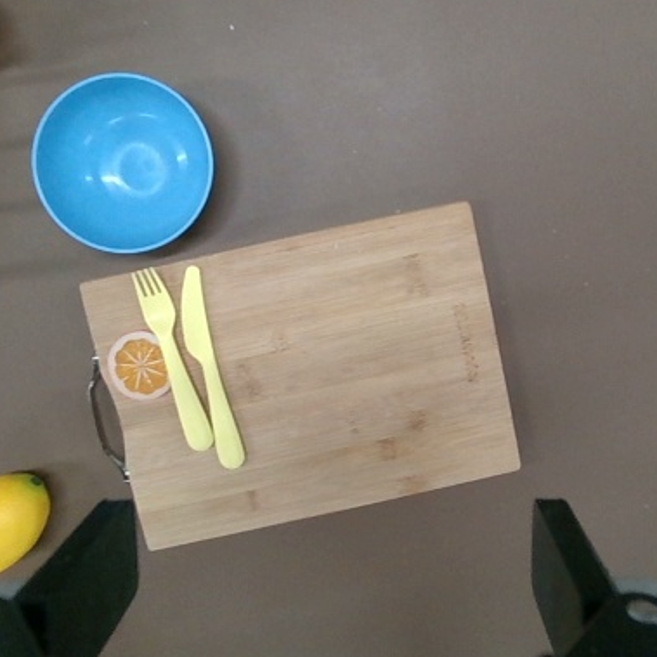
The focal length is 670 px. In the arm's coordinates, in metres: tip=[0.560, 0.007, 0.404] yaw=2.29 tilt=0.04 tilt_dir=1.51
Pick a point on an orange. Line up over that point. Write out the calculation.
Orange: pixel (136, 361)
Going straight down, the gripper lands at: (351, 279)
Gap right in the picture ≈ -0.179 m
Gap up in the picture ≈ -0.062 m
Picture right, in the arm's axes = (cos(yaw), sin(yaw)) = (cos(2.29), sin(2.29)) = (-0.659, 0.752)
Picture up, in the arm's axes = (-sin(yaw), cos(yaw)) = (-0.752, -0.659)
Move = gap right × picture right + gap up × picture up = -0.179 × (-0.659, 0.752) + (-0.062) × (-0.752, -0.659) = (0.165, -0.094) m
New position = tip + move = (0.560, 0.007) + (0.165, -0.094) = (0.725, -0.087) m
Distance to move = √(0.165² + (-0.094)²) = 0.190 m
Lined up already (within 0.02 m)? 0.190 ≥ 0.02, so no
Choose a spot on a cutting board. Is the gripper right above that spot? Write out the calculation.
Cutting board: pixel (356, 331)
Going straight down, the gripper lands at: (351, 279)
Gap right in the picture ≈ 0.002 m
Gap up in the picture ≈ -0.044 m
Picture right, in the arm's axes = (cos(yaw), sin(yaw)) = (cos(2.29), sin(2.29)) = (-0.659, 0.752)
Picture up, in the arm's axes = (-sin(yaw), cos(yaw)) = (-0.752, -0.659)
Move = gap right × picture right + gap up × picture up = 0.002 × (-0.659, 0.752) + (-0.044) × (-0.752, -0.659) = (0.032, 0.030) m
New position = tip + move = (0.560, 0.007) + (0.032, 0.030) = (0.592, 0.037) m
Distance to move = √(0.032² + 0.030²) = 0.044 m
Lined up (within 0.02 m)? 0.044 ≥ 0.02, so no
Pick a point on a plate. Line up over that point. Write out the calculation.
Plate: pixel (123, 158)
Going straight down, the gripper lands at: (351, 279)
Gap right in the picture ≈ -0.180 m
Gap up in the picture ≈ 0.103 m
Picture right, in the arm's axes = (cos(yaw), sin(yaw)) = (cos(2.29), sin(2.29)) = (-0.659, 0.752)
Picture up, in the arm's axes = (-sin(yaw), cos(yaw)) = (-0.752, -0.659)
Move = gap right × picture right + gap up × picture up = -0.180 × (-0.659, 0.752) + 0.103 × (-0.752, -0.659) = (0.041, -0.203) m
New position = tip + move = (0.560, 0.007) + (0.041, -0.203) = (0.601, -0.196) m
Distance to move = √(0.041² + (-0.203)²) = 0.207 m
Lined up already (within 0.02 m)? 0.207 ≥ 0.02, so no
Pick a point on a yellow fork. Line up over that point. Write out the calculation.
Yellow fork: pixel (155, 300)
Going straight down, the gripper lands at: (351, 279)
Gap right in the picture ≈ -0.161 m
Gap up in the picture ≈ -0.012 m
Picture right, in the arm's axes = (cos(yaw), sin(yaw)) = (cos(2.29), sin(2.29)) = (-0.659, 0.752)
Picture up, in the arm's axes = (-sin(yaw), cos(yaw)) = (-0.752, -0.659)
Move = gap right × picture right + gap up × picture up = -0.161 × (-0.659, 0.752) + (-0.012) × (-0.752, -0.659) = (0.115, -0.113) m
New position = tip + move = (0.560, 0.007) + (0.115, -0.113) = (0.675, -0.106) m
Distance to move = √(0.115² + (-0.113)²) = 0.161 m
Lined up already (within 0.02 m)? 0.161 ≥ 0.02, so no
